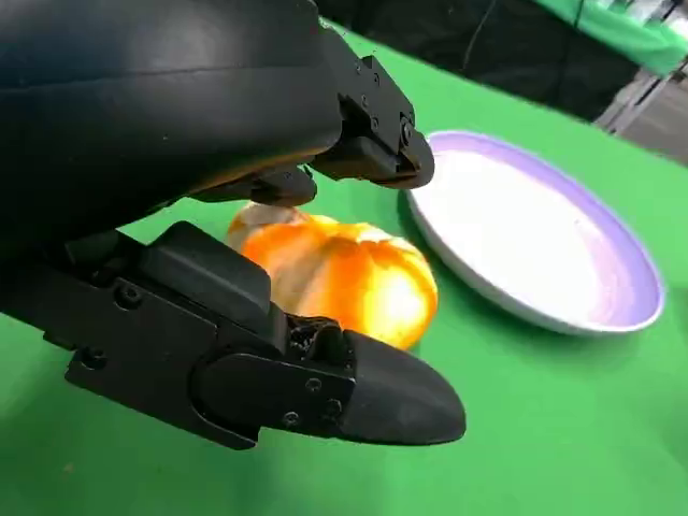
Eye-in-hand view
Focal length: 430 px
How far from the camera would you say the surface at x=612, y=202 is? 41.9 centimetres
So how far away from us is the surface at x=413, y=63 in this picture? 49.7 centimetres
Is the surface at x=284, y=463 more remote from the camera than the surface at x=376, y=186? No
